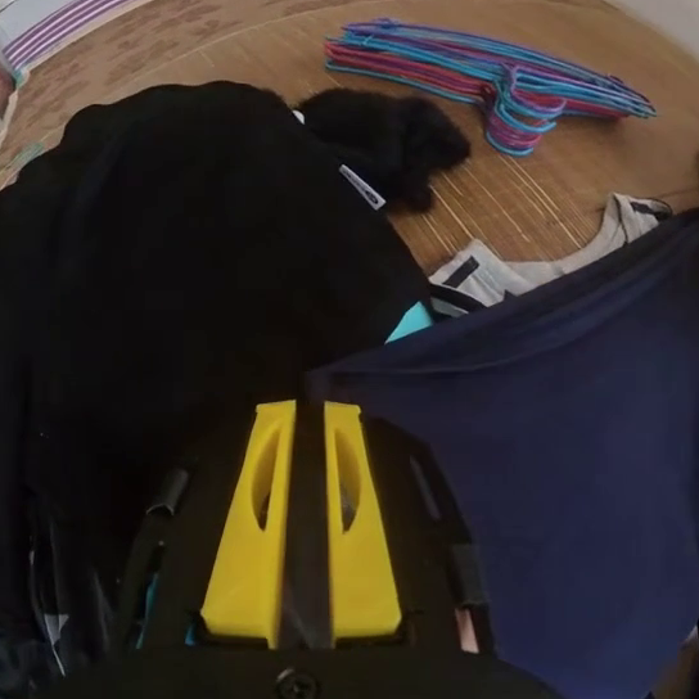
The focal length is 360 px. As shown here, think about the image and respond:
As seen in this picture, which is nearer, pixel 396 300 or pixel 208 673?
pixel 208 673

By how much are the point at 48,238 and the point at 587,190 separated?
24.50 inches

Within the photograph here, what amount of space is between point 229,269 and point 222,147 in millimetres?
117

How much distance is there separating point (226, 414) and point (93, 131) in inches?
14.92

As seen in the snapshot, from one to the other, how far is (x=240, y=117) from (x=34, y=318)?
0.253 m

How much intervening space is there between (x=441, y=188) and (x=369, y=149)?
0.101 m

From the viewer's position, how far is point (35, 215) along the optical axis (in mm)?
280

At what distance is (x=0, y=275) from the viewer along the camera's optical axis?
0.859 ft

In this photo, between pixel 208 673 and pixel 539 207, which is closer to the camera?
pixel 208 673

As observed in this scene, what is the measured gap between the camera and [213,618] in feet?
0.169

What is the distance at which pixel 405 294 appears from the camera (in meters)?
0.287

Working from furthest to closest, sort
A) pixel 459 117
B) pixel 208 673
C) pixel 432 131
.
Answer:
pixel 459 117, pixel 432 131, pixel 208 673

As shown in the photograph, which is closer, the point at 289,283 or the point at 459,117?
the point at 289,283

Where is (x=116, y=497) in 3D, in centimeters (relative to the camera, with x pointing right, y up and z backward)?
(-15.7, -9.6, -19.7)

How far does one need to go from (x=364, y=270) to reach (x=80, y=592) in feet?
1.037

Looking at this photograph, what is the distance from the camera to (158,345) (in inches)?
9.01

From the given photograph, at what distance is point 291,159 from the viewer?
0.906ft

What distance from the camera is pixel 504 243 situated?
0.365 m

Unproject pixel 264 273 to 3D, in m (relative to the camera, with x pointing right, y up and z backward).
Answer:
(-0.059, 0.055, -0.248)

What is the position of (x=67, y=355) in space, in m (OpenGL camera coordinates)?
(-0.222, 0.003, -0.232)

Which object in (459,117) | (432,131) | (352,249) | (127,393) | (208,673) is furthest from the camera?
(459,117)

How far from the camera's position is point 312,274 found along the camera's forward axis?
0.841 ft

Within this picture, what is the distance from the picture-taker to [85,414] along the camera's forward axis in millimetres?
217
